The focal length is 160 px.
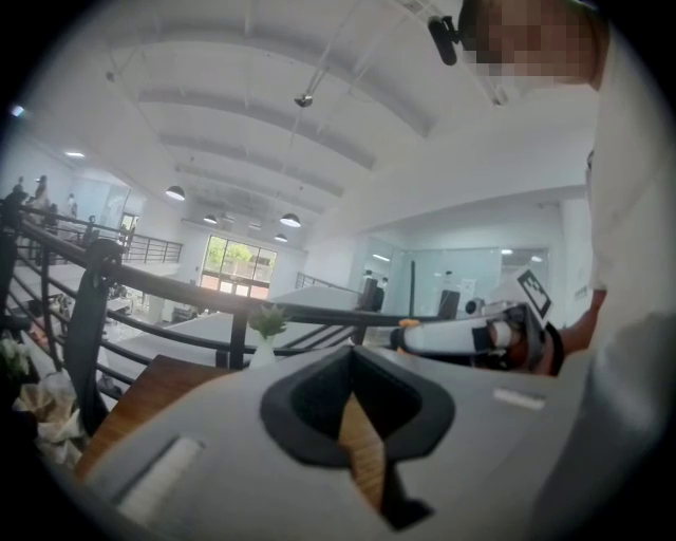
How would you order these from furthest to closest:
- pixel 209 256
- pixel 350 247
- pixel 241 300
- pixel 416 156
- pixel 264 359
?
pixel 209 256 > pixel 350 247 > pixel 416 156 > pixel 241 300 > pixel 264 359

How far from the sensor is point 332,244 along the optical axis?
491.6cm

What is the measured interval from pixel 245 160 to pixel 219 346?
15.031ft

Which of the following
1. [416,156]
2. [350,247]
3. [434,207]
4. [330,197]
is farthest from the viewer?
[330,197]

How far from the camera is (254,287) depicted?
5.765 meters

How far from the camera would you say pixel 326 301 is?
8.090 feet

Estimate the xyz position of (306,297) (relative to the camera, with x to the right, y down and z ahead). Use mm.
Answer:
(-567, 413, 2276)

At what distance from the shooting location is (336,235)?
4253 millimetres

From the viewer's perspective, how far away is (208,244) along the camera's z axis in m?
5.237

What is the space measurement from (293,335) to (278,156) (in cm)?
407.0

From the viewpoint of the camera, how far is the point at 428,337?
0.111m

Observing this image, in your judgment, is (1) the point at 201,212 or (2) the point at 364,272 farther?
(1) the point at 201,212

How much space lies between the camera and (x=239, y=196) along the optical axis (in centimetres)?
494.3

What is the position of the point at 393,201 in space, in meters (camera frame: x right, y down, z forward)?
(0.778, -1.112, 2.432)

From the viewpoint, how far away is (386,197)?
2.639 metres

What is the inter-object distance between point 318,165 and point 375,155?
56.19 inches

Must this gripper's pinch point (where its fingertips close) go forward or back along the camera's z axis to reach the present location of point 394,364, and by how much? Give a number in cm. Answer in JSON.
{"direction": "back", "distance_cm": 3.2}

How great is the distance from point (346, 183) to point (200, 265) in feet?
20.975

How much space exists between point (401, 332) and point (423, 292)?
167.13 inches

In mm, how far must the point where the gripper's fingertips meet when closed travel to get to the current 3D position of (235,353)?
747

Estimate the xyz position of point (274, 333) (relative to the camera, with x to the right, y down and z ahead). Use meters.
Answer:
(-0.252, 0.226, 0.513)

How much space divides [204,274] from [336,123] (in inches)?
273.56

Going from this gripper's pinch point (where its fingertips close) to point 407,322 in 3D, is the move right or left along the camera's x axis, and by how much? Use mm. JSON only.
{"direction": "right", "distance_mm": 45}

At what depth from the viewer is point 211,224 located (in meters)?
5.185

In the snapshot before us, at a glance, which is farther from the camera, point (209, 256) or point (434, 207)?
point (209, 256)

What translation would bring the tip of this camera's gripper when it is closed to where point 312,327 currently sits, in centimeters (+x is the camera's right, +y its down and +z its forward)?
(-51.3, 81.9, 218.9)

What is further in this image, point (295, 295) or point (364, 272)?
point (364, 272)
